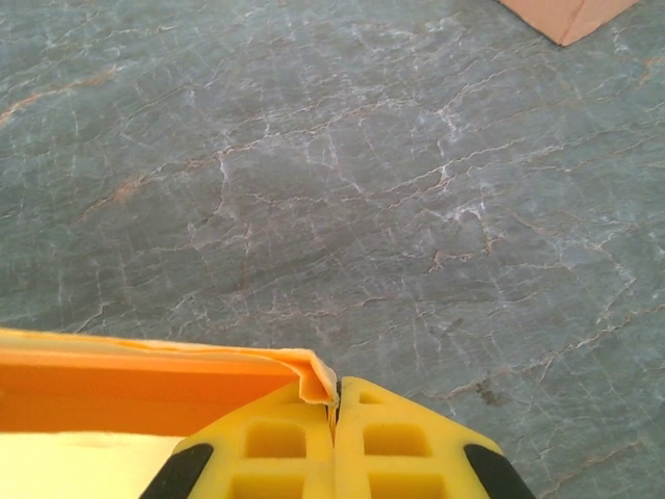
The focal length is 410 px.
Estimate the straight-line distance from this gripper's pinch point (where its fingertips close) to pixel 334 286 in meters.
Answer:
0.130

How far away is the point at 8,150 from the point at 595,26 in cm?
41.3

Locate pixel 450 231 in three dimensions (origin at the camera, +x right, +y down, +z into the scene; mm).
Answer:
(65, -9, 234)

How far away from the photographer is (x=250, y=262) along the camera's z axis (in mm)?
230

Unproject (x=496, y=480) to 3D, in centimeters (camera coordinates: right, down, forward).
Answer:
(2.1, 3.1, 5.4)

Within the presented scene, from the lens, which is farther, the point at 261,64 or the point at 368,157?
the point at 261,64

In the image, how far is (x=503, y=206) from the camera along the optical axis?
23.9cm

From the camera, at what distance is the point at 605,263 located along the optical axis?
0.224 m

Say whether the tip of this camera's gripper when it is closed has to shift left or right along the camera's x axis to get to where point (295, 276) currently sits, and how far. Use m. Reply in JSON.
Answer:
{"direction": "left", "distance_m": 0.023}

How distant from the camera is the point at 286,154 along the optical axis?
257 millimetres

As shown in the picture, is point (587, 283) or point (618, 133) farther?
point (618, 133)

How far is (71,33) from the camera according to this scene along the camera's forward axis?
1.002 ft

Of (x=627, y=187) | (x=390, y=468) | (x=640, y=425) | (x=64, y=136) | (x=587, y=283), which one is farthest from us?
(x=64, y=136)

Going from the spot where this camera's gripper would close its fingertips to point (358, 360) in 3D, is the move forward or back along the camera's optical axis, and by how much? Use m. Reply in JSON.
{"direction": "forward", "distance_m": 0.114}

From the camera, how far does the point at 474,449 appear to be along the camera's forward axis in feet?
0.201

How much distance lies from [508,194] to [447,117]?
0.066m

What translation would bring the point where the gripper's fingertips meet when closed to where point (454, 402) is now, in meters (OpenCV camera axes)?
(0.057, 0.042, 0.105)

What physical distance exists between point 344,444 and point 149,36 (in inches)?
13.22

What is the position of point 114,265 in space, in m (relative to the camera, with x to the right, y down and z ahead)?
(-0.127, 0.011, 0.231)

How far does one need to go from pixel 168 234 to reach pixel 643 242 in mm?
273

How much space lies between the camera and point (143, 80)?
0.936 ft

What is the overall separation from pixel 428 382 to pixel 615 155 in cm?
18.5

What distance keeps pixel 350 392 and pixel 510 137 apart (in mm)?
229

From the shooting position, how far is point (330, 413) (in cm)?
7.3

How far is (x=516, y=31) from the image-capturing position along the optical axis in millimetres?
294

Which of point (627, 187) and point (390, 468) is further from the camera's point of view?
point (627, 187)

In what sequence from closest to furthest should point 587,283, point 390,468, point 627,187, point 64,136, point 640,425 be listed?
point 390,468 < point 640,425 < point 587,283 < point 627,187 < point 64,136
